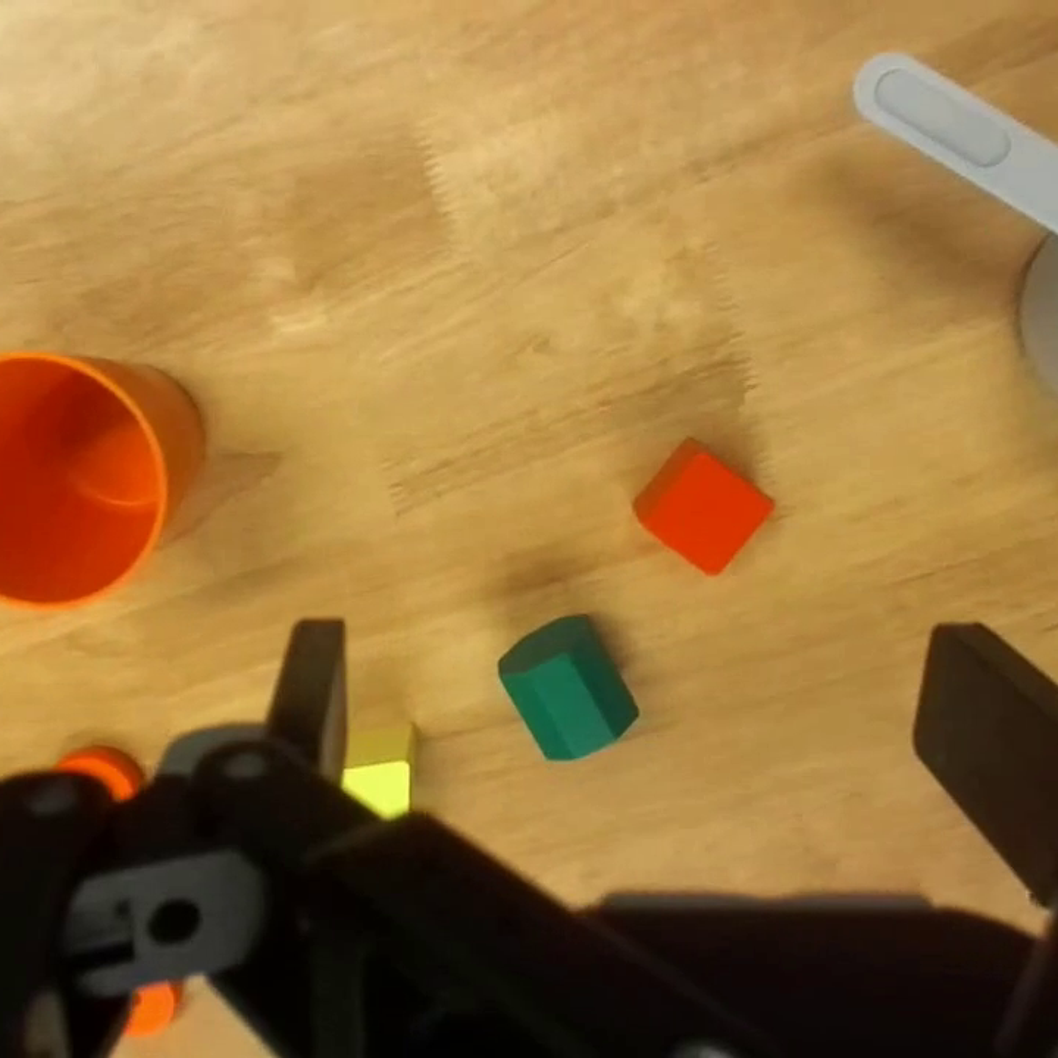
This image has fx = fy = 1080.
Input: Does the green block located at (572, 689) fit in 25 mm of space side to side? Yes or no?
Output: No
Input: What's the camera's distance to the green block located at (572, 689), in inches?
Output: 14.5 in
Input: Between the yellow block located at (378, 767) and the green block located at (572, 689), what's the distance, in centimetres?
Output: 7.5 cm
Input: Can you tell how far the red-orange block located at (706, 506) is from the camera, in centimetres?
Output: 35.9 cm
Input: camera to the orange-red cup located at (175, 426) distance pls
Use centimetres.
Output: 34.1 cm
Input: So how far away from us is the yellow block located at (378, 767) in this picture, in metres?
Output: 0.382 m
